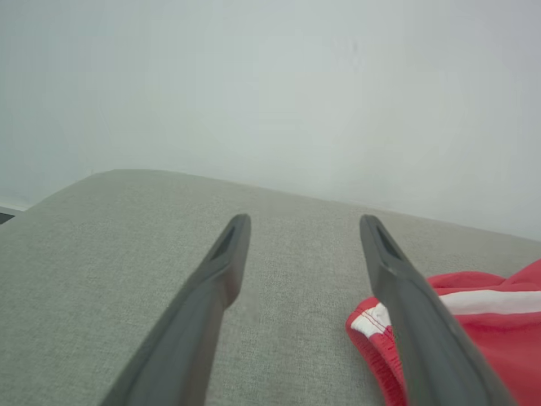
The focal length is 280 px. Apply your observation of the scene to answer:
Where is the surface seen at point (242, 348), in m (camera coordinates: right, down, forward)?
(-0.022, 0.113, 0.209)

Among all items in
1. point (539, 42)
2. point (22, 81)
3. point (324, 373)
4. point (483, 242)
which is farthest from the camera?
point (22, 81)

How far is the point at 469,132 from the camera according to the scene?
1.801 feet

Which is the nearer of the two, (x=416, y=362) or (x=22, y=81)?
(x=416, y=362)

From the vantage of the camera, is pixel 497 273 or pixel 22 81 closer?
pixel 497 273

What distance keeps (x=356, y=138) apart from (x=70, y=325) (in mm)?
557

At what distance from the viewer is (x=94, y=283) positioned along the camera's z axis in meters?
0.253

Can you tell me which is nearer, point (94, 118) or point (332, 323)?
point (332, 323)

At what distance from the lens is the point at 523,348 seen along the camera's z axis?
19.4cm

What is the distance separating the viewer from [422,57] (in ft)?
1.654

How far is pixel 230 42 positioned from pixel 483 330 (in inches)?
23.24

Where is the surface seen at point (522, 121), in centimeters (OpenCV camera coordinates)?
(52.8, -17.3, 52.3)

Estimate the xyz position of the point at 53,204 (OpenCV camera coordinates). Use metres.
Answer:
(-0.277, 0.002, 0.368)

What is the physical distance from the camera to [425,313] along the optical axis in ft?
0.205

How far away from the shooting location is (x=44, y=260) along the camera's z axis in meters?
0.274

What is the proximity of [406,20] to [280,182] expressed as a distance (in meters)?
0.400

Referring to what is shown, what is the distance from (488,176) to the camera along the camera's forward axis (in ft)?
1.907

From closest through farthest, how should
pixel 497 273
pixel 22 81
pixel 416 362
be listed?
pixel 416 362 < pixel 497 273 < pixel 22 81

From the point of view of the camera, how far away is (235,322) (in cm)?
22.8

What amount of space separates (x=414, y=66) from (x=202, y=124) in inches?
17.63

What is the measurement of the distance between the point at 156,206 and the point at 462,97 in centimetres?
59.8

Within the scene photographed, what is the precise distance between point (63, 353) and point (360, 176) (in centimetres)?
58.1

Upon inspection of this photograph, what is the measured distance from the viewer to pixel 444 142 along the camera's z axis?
0.565 metres
